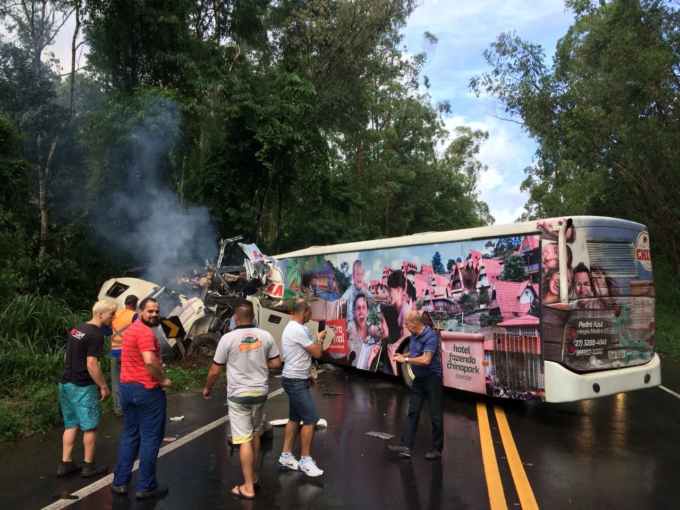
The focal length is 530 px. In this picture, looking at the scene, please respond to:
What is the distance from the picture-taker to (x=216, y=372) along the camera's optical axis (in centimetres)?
479

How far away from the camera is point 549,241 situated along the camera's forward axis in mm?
6484

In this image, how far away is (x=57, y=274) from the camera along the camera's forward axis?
543 inches

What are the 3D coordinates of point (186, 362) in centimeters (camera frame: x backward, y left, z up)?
(-1116, 324, -226)

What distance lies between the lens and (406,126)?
117 feet

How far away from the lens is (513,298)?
6.88m

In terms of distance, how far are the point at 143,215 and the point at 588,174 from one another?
17.3 metres

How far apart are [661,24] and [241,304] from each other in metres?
16.3

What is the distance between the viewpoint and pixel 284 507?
439cm

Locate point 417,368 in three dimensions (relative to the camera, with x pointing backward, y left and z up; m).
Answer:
(-5.66, -0.84, -1.22)

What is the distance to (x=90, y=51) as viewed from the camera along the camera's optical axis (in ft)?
62.0

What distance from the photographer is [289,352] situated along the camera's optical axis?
5.15m

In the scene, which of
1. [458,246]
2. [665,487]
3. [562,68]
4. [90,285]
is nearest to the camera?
[665,487]

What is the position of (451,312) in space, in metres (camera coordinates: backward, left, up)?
(-7.83, -1.65, -0.85)

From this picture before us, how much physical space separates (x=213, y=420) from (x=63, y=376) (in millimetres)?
2453

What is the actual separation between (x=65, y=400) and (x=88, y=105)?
19.5 m

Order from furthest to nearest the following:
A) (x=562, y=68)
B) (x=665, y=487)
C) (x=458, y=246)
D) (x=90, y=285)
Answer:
(x=562, y=68), (x=90, y=285), (x=458, y=246), (x=665, y=487)

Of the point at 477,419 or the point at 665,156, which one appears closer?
the point at 477,419

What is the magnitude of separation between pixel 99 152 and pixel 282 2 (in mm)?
11821

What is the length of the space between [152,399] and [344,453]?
222 cm

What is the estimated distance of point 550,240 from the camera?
649cm

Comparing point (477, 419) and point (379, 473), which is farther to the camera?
point (477, 419)

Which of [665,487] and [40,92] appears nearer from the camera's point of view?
[665,487]
